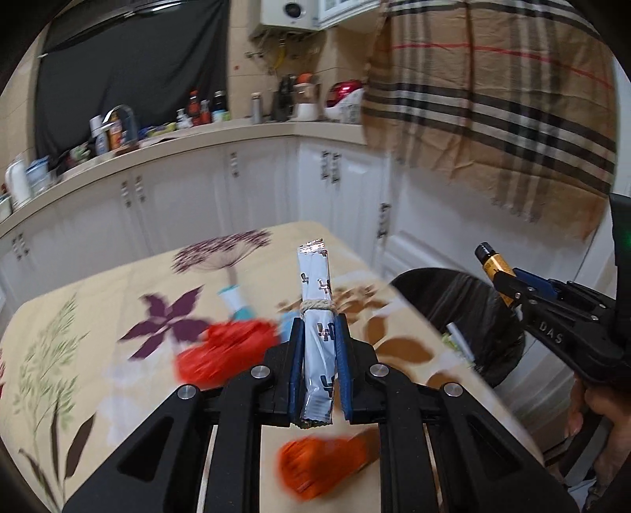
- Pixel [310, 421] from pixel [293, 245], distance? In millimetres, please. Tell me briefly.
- Best guess: 317 mm.
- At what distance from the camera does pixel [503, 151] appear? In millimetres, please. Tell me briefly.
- Estimated at 308 mm.
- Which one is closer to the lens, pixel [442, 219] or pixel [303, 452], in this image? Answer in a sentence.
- Pretty sure it's pixel [303, 452].
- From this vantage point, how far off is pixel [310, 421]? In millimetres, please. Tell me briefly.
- 77 mm from the camera.
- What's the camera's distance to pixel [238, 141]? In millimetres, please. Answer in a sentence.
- Pixel [238, 141] sits about 925 mm away.
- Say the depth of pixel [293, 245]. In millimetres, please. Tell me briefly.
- Depth: 379 mm.
